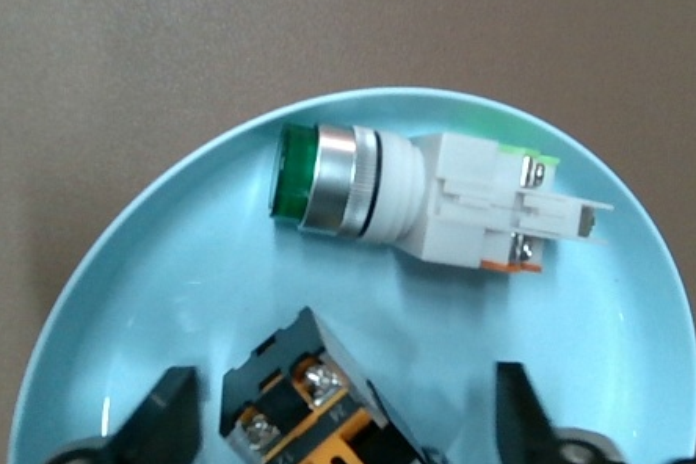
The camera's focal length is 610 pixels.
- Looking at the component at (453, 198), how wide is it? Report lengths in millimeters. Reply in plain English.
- The span of the component at (453, 198) from edge to edge is 30 mm.
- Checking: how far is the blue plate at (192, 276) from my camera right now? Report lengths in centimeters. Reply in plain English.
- The blue plate at (192, 276) has a depth from the camera of 16.0 cm.
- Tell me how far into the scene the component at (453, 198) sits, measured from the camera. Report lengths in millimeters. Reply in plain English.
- The camera sees the component at (453, 198) at a depth of 142 mm.
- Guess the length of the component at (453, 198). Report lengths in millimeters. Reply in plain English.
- The overall length of the component at (453, 198) works out to 79 mm.
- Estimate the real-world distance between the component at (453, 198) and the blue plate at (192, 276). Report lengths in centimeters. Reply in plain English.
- distance from the component at (453, 198) to the blue plate at (192, 276) is roughly 7.3 cm
